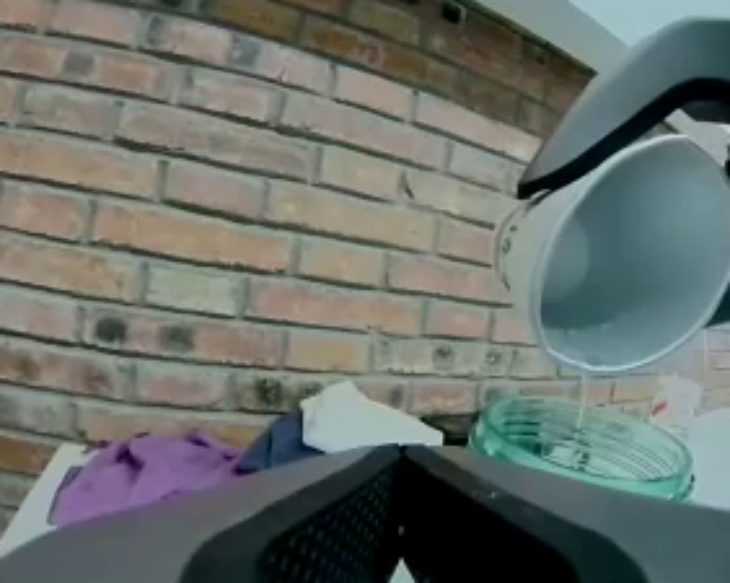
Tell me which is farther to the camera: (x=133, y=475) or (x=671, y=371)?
(x=671, y=371)

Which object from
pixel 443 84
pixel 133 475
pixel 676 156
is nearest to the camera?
pixel 676 156

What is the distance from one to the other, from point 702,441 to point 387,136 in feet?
3.082

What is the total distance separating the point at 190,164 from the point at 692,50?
0.459 m

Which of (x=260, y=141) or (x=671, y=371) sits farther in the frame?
(x=671, y=371)

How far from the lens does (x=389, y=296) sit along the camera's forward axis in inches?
20.71

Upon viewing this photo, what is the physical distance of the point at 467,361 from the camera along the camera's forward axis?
0.581 m

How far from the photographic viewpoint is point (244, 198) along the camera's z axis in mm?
447

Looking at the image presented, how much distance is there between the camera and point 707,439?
2.286 feet

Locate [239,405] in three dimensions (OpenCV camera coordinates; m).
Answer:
(-0.156, 0.142, 0.473)

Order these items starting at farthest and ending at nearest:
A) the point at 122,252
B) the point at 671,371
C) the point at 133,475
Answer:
the point at 671,371 > the point at 122,252 > the point at 133,475

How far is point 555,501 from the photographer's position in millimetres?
70

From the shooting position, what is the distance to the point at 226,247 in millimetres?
448

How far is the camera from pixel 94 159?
1.264ft

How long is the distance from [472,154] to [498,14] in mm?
241

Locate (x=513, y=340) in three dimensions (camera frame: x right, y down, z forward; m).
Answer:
(0.241, 0.083, 0.609)

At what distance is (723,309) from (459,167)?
466mm

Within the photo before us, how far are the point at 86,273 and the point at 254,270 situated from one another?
7.65 inches

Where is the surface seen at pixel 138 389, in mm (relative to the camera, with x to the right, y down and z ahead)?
(-267, 118, 431)

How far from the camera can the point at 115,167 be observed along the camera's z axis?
394 millimetres

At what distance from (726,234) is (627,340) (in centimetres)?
4.9

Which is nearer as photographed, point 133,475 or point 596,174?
point 596,174

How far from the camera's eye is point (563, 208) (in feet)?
0.327
